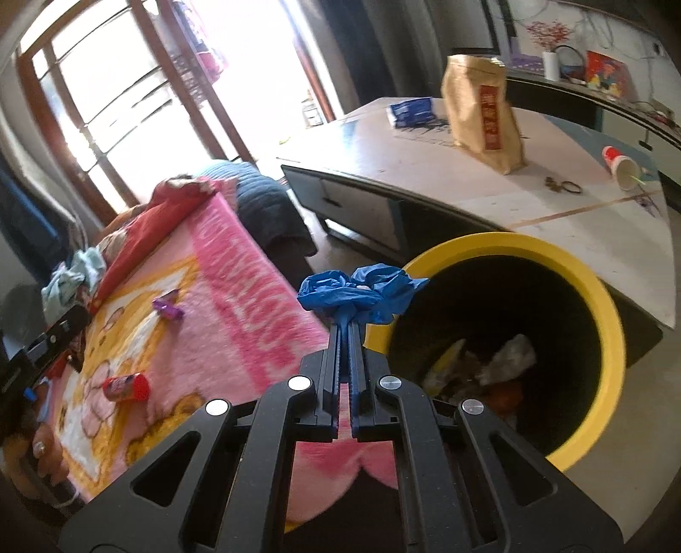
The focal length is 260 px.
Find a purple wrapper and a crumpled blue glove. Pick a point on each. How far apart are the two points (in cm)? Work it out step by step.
Purple wrapper: pixel (168, 309), depth ~ 27.4 cm
Crumpled blue glove: pixel (360, 292), depth ~ 13.1 cm
Offset in the image plane ~ 22.7 cm
Depth offset = 27.4 - 13.1 = 14.3 cm
Total distance = sqrt(offset in the image plane**2 + depth offset**2) = sqrt(22.7**2 + 14.3**2) = 26.8 cm
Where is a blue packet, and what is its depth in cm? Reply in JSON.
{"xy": [411, 111], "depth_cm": 74.1}
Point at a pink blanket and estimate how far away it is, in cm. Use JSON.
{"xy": [238, 306], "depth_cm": 26.3}
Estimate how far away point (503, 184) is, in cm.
43.8
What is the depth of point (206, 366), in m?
0.223
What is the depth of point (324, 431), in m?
0.067
